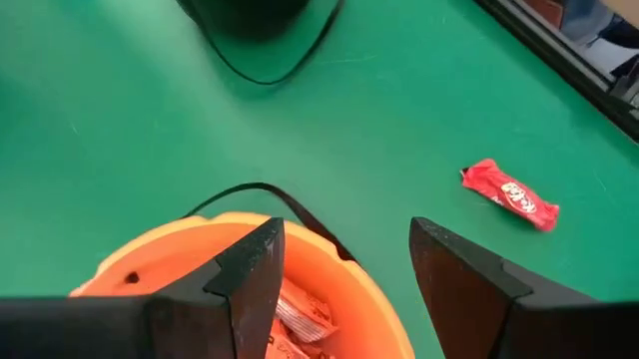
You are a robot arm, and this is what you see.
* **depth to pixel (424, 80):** 332mm
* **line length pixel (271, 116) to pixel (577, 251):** 310mm
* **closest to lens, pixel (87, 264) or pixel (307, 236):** pixel (307, 236)
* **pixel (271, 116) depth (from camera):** 323mm
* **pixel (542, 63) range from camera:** 337mm
